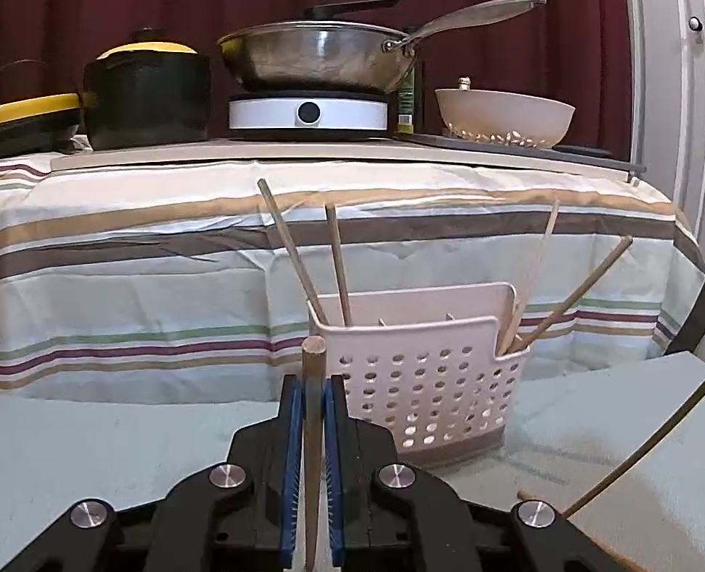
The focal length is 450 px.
Of the point at column 455, row 205 and the point at column 659, row 350, the one farther from the camera is the point at column 659, row 350.
Looking through the camera, the point at column 576, row 425 is about 41.4 cm away.
Between the point at column 238, row 196 and the point at column 519, row 271, the greater distance from the camera belongs to the point at column 519, row 271.
